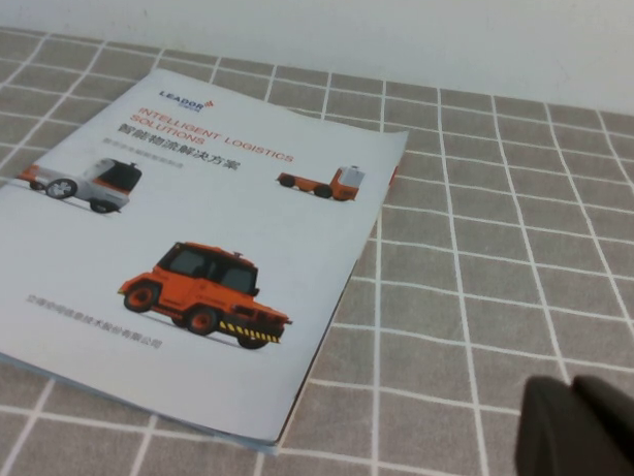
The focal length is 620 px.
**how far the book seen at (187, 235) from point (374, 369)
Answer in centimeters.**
13.7 centimeters

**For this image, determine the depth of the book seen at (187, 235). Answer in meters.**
0.369 meters

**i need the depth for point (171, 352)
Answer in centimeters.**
30.0 centimeters

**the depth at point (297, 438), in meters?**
0.276 meters

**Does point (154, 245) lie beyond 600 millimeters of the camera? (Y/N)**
N

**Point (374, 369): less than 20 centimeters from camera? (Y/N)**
N

